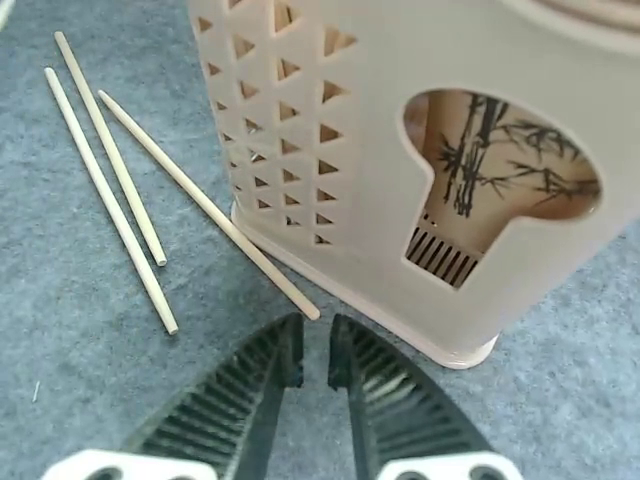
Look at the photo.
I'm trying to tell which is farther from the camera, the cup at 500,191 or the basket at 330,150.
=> the basket
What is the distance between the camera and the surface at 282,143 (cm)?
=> approximately 15.3 centimetres
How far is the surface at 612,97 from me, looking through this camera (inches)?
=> approximately 3.1 inches
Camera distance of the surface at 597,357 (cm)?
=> approximately 20.7 centimetres
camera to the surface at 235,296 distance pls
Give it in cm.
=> approximately 20.9 centimetres
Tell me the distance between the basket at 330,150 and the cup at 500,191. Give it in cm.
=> approximately 5.2 centimetres
